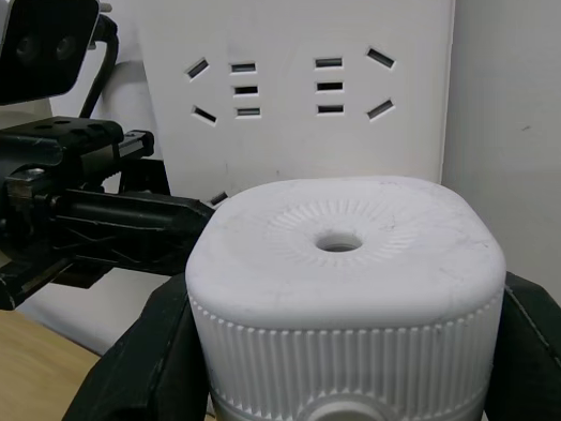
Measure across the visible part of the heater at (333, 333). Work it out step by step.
Actual span ~ 5.1 cm
Edges: (198, 333), (497, 333)
Span in the image = 497 - 198 = 299 px
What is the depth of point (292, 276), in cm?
6.7
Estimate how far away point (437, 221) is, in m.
0.083
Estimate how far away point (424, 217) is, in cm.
8.5
